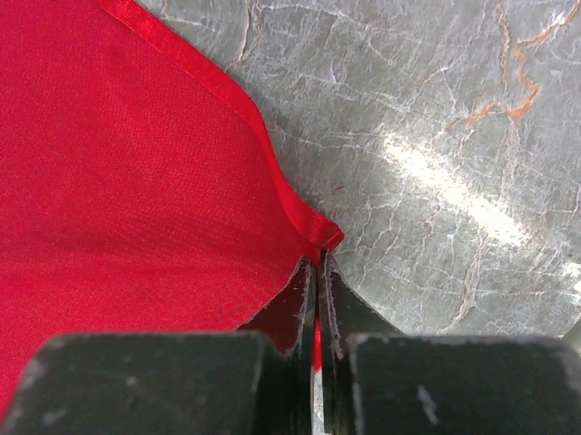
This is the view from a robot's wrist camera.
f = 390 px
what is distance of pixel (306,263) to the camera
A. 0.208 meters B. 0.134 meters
B
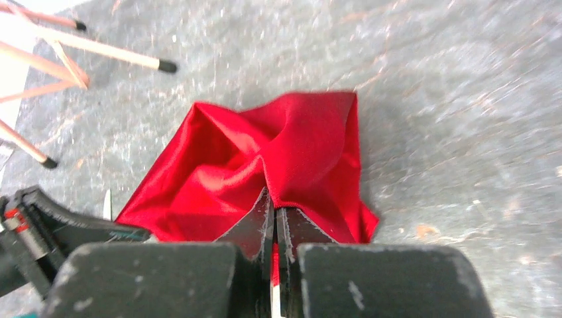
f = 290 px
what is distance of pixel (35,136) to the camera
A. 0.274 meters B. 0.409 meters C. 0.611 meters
C
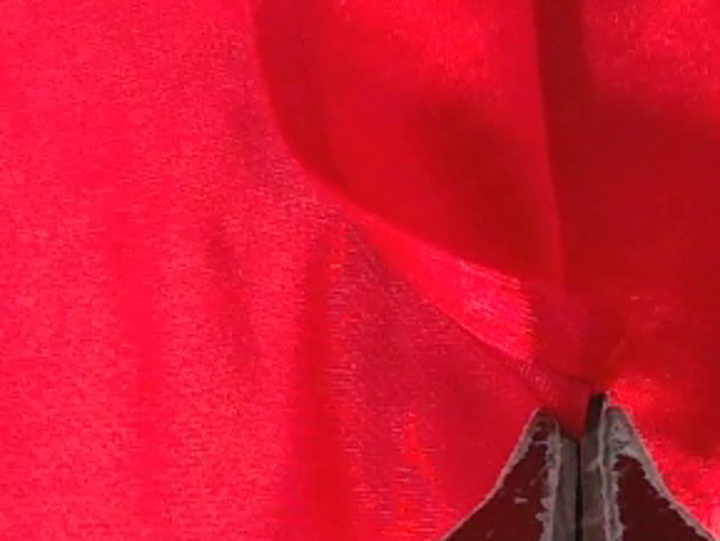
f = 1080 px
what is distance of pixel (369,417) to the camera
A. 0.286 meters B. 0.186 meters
B
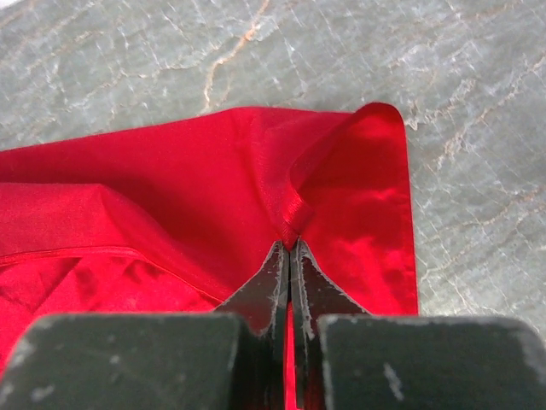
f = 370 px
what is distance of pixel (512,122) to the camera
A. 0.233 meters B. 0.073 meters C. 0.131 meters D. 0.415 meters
A
